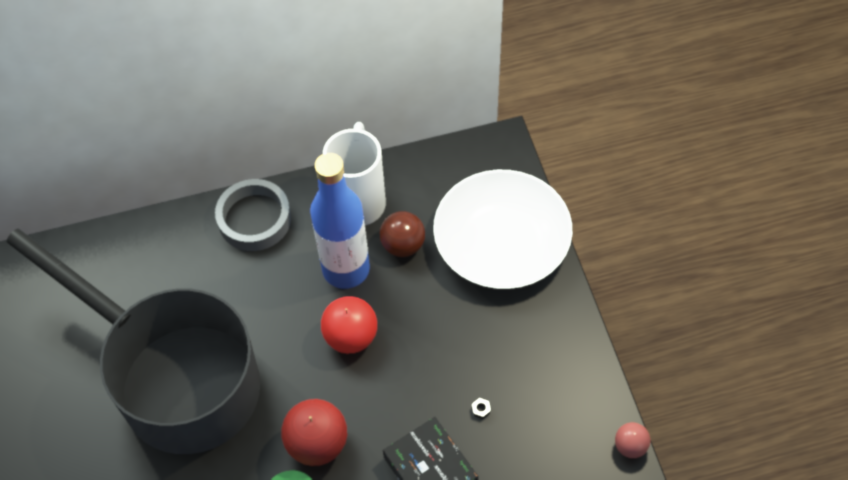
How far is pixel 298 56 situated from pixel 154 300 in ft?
1.322

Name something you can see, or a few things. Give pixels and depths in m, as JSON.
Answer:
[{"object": "pot", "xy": [168, 360], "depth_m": 1.464}, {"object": "ball", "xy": [632, 440], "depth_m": 1.363}]

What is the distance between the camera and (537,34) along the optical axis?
250.1 cm

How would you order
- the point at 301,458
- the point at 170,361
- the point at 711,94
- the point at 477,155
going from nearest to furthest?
the point at 301,458 < the point at 170,361 < the point at 477,155 < the point at 711,94

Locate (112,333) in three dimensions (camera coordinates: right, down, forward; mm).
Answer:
(-356, 107, 1388)

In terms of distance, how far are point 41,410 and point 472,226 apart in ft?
1.872

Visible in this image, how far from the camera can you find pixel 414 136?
6.058ft

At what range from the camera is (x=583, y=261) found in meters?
2.227

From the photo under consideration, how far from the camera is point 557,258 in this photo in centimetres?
149.6

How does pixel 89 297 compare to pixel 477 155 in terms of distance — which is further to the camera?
pixel 477 155

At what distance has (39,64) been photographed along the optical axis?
149.9cm

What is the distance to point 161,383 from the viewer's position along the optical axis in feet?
4.755

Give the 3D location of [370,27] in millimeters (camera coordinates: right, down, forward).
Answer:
(-71, -281, 1609)

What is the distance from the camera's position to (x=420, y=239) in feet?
4.929

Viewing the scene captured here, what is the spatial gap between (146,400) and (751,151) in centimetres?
136.6

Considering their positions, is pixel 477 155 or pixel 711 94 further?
pixel 711 94

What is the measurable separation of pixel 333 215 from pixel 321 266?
0.461 ft

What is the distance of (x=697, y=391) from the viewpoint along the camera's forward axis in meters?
2.092
